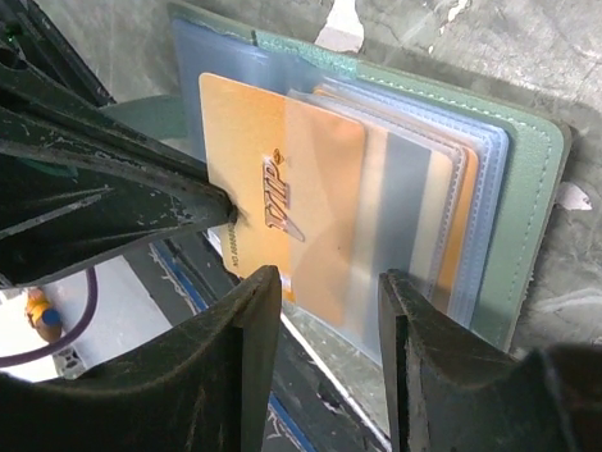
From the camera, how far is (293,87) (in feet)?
0.513

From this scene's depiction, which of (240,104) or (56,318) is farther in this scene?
(56,318)

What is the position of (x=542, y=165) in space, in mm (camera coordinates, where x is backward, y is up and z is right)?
(-107, 13, 54)

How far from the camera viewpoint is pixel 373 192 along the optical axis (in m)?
0.140

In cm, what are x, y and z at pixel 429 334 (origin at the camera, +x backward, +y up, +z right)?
(-9.0, -2.0, 2.3)

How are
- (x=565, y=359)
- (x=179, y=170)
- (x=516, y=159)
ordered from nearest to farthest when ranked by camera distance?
(x=565, y=359) → (x=516, y=159) → (x=179, y=170)

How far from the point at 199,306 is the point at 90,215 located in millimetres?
130

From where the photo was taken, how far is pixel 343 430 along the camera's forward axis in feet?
0.747

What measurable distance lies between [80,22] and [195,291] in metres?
0.168

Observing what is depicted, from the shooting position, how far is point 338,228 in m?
0.156

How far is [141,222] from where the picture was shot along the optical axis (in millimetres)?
177

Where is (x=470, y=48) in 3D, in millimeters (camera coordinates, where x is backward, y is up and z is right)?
(-116, 43, 41)

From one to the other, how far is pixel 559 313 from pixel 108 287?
38.8 centimetres

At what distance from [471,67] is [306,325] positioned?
137 mm

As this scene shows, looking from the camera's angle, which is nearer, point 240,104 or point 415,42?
point 415,42

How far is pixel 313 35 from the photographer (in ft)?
0.510

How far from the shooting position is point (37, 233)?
182 millimetres

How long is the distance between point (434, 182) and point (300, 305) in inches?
3.31

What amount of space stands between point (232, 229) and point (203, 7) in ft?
0.287

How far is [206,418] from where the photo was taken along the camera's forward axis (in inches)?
3.12

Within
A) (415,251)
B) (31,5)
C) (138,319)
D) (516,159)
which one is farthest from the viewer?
(138,319)

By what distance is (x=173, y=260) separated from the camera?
30.6cm

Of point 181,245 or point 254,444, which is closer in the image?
point 254,444
